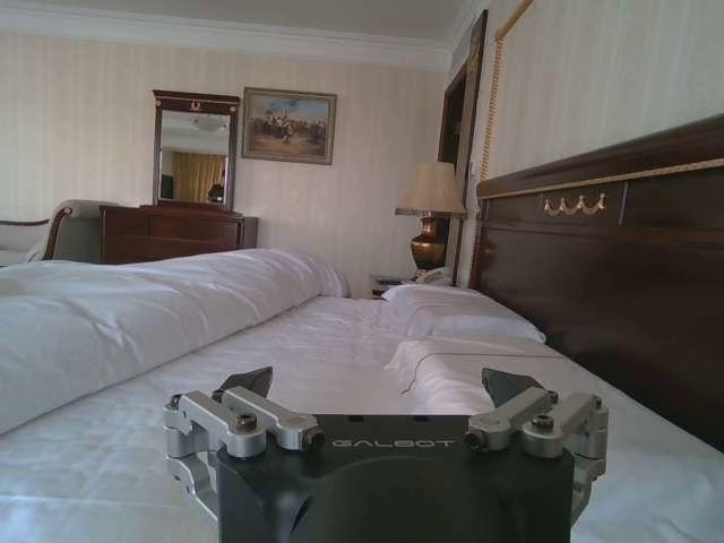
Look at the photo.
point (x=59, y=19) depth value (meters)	3.730
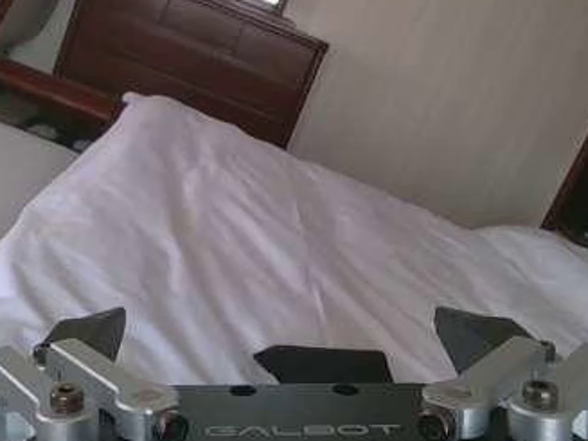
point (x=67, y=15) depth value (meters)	3.405
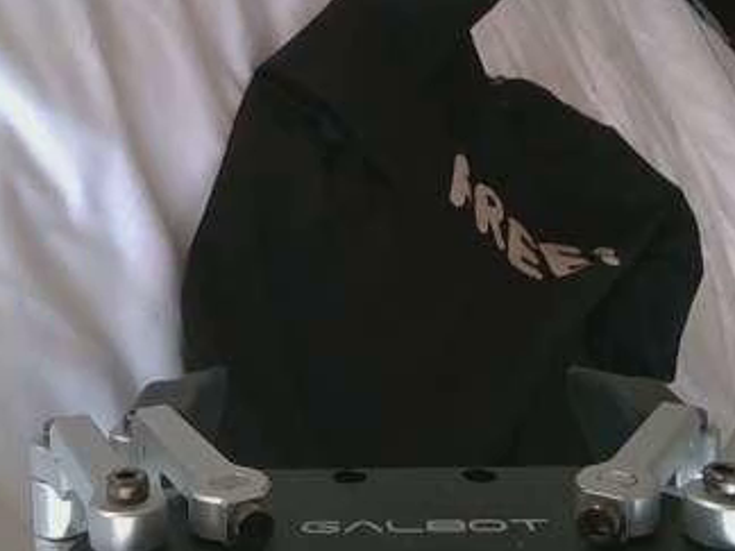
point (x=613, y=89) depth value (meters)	1.078
